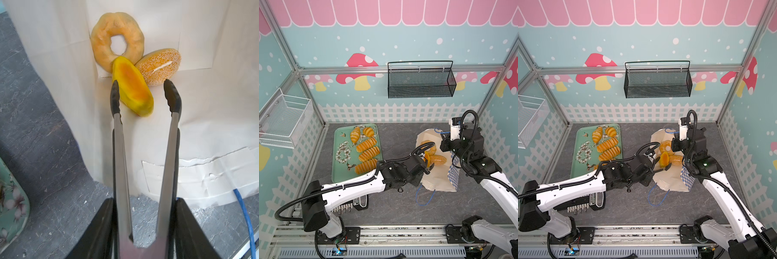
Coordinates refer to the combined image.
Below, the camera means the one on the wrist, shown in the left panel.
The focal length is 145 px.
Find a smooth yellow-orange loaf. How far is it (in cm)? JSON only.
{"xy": [133, 86], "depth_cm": 22.9}
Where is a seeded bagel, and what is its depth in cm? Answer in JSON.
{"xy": [159, 67], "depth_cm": 26.5}
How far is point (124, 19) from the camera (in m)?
0.24
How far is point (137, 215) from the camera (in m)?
0.26
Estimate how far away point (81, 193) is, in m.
0.27
